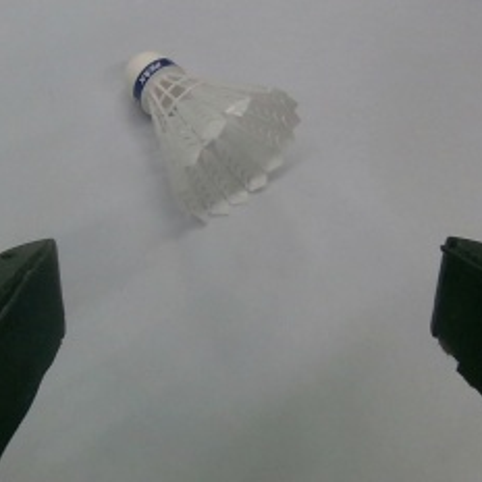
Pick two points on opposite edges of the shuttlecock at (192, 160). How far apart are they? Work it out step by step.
Physical size: about 5.1 cm
Endpoints: (180, 203), (216, 83)
Apparent size = sqrt((216 - 180)^2 + (203 - 83)^2) = 125 px
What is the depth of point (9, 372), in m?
0.072
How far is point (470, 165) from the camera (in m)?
0.257
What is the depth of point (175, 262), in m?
0.196
